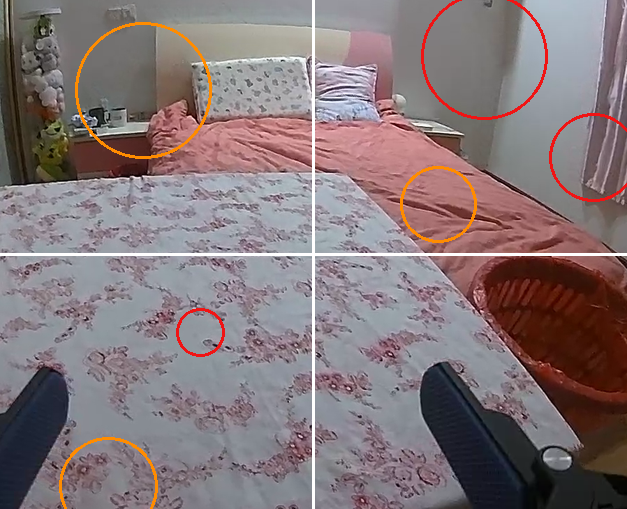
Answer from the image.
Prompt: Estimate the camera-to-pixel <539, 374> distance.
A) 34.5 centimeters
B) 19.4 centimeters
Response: A

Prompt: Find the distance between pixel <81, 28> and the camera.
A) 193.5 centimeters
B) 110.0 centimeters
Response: A

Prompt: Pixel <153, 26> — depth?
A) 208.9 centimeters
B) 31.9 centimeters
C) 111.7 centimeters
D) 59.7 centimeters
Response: A

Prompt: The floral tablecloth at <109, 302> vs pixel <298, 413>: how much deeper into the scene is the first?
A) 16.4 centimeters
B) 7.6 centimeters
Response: B

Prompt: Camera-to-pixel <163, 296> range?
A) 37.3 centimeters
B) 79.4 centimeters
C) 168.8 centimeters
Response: A

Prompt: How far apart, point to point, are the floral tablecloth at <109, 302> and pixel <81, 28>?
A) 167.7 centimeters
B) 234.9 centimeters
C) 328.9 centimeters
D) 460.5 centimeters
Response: B

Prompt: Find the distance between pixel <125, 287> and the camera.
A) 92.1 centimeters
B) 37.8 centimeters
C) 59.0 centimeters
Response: B

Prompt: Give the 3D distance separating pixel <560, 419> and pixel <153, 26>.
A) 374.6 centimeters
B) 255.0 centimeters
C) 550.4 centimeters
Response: B

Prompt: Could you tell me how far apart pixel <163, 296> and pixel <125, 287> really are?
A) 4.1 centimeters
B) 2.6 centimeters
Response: A

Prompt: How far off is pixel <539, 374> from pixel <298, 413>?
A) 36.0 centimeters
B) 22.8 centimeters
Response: B

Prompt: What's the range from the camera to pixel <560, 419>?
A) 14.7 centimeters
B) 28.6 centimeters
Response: B

